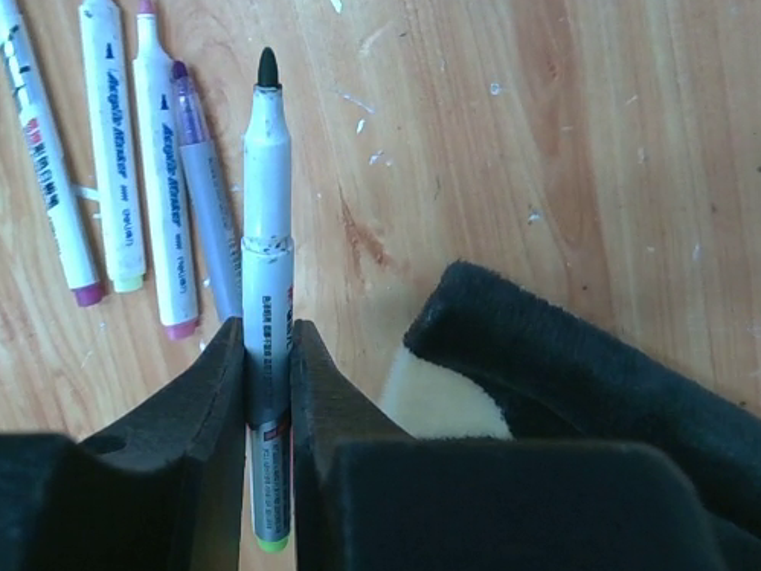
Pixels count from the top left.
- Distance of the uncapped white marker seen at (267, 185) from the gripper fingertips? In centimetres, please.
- 5.8 cm
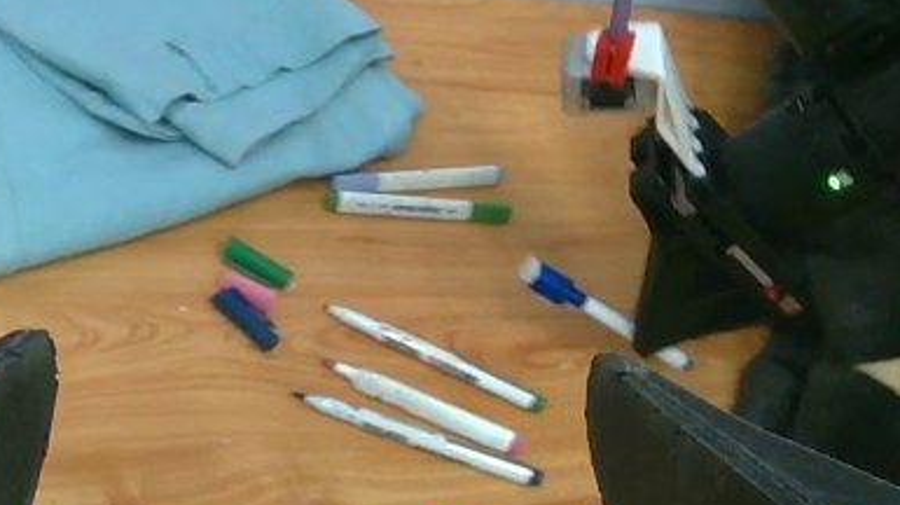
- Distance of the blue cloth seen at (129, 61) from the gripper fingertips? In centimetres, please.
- 41.3 cm
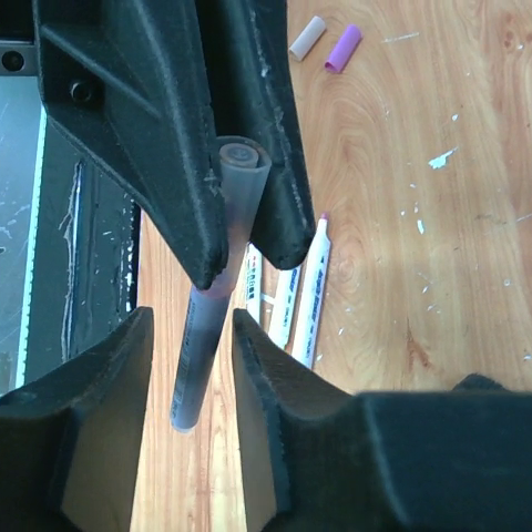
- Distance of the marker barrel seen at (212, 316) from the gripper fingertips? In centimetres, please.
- 3.4 cm
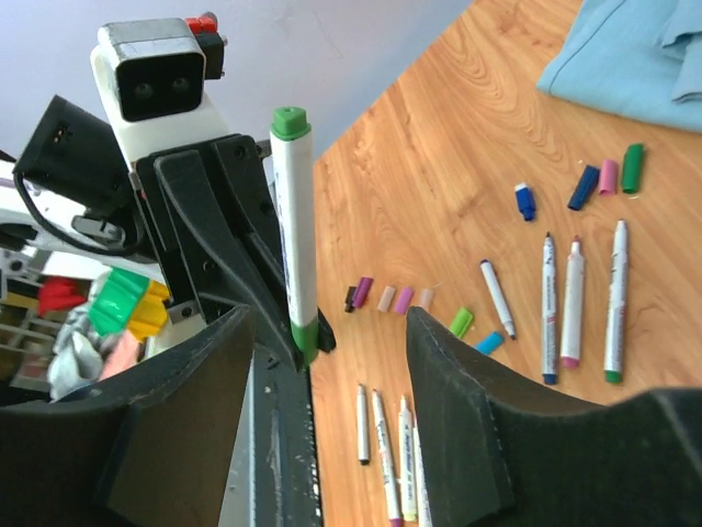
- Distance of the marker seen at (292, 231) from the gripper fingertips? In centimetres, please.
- 3.3 cm
